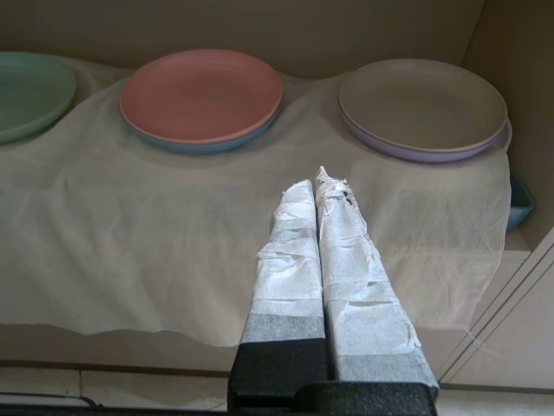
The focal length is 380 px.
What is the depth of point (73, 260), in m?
0.443
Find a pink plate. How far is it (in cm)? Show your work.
Position in the image: (201, 97)
Opposite edges: (121, 96), (281, 96)
Apparent size = 281 - 121 = 160 px
Actual size ≈ 19.3 cm
Distance = focal length * actual size / apparent size = 380 * 19.3 / 160 = 45.8 cm
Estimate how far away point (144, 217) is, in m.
0.414
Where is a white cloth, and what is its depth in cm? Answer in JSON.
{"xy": [82, 231], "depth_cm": 42.0}
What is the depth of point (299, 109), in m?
0.479
